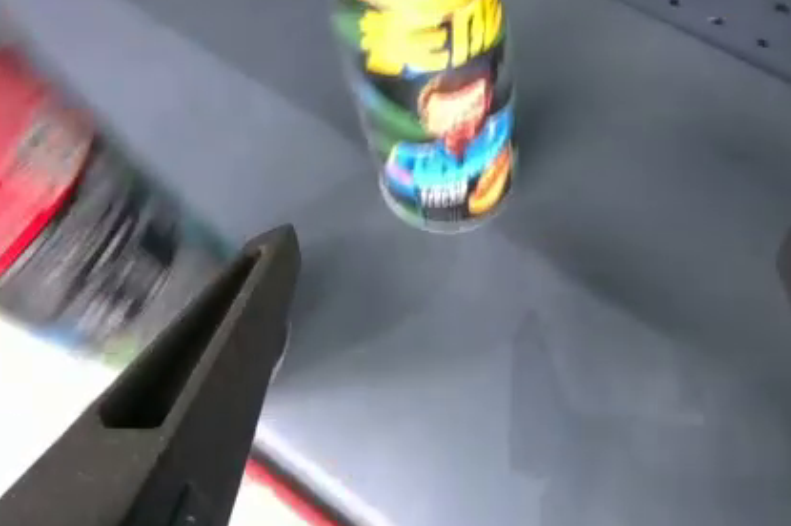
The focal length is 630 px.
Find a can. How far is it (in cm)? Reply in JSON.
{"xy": [420, 21], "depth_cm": 17.2}
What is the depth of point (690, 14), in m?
0.329
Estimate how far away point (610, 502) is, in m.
0.249
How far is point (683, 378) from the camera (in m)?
0.269
